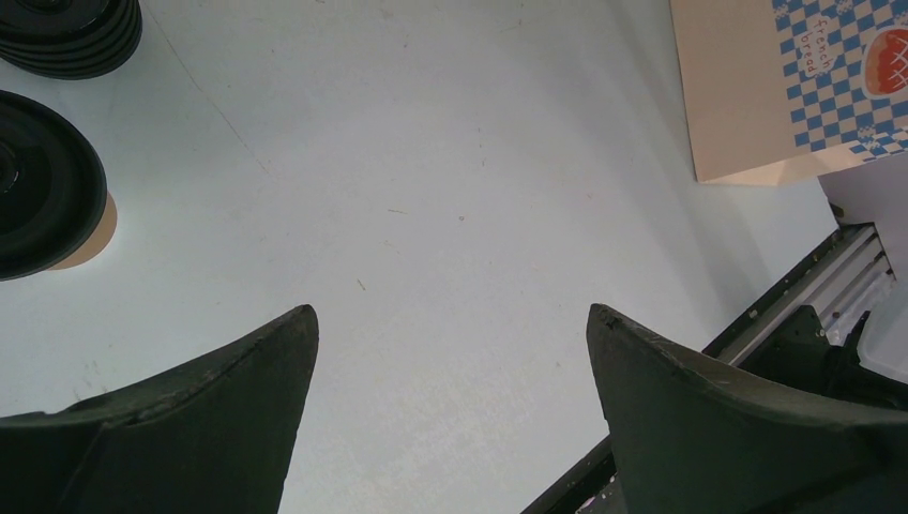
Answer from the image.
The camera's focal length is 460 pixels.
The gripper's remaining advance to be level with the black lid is 8 centimeters.
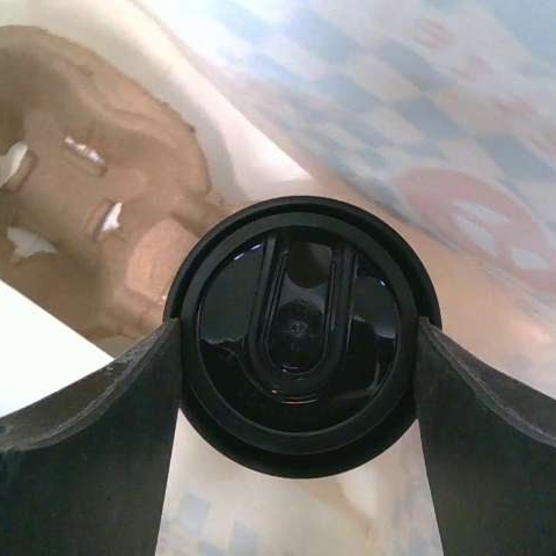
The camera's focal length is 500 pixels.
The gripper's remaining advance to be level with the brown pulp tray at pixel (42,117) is 11 centimeters.
